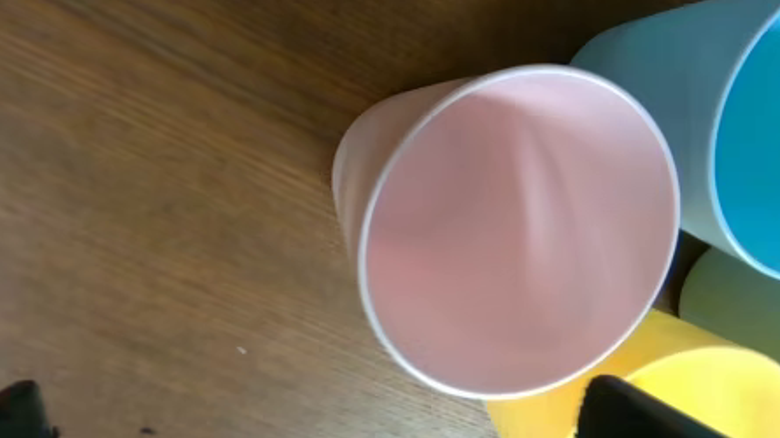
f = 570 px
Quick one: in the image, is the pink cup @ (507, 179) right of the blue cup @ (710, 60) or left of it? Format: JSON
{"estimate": "left"}

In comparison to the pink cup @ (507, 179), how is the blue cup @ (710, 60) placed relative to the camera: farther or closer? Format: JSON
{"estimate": "closer"}

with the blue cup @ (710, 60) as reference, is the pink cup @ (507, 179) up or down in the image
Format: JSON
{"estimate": "down"}

